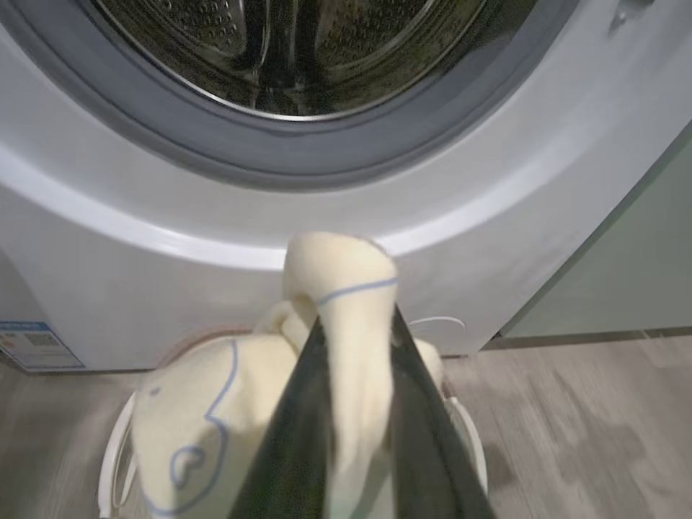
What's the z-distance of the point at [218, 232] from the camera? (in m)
0.315 m
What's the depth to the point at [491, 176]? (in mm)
292 mm
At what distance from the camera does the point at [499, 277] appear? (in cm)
38.2 cm
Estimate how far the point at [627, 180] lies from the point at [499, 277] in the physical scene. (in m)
0.149 m
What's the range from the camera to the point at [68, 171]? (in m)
0.252 m
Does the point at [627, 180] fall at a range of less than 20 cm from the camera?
no
